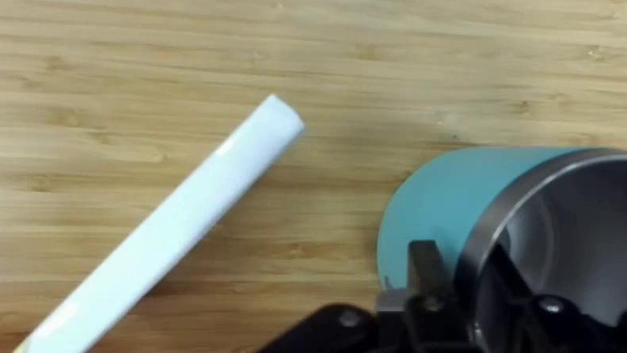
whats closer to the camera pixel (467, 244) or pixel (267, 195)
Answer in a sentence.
Of the two, pixel (467, 244) and pixel (267, 195), the one nearest the camera is pixel (467, 244).

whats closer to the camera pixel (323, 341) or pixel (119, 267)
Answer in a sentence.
Of the two, pixel (323, 341) and pixel (119, 267), the one nearest the camera is pixel (323, 341).

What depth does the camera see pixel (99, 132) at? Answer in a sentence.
Pixel (99, 132) appears at a camera distance of 24.8 cm.

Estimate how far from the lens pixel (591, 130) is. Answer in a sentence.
The picture puts pixel (591, 130) at a depth of 27.2 cm.

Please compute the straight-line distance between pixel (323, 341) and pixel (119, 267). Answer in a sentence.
The distance from pixel (323, 341) to pixel (119, 267) is 7.5 cm.

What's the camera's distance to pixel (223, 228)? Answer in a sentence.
Along the camera's viewing axis, pixel (223, 228) is 25.7 cm out.

